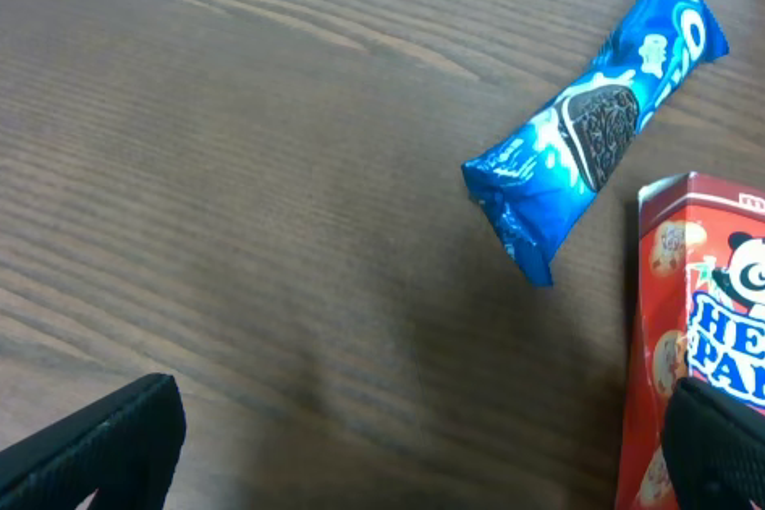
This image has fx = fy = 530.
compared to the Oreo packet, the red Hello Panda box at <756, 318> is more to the right in this shot.
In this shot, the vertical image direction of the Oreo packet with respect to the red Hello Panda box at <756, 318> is up.
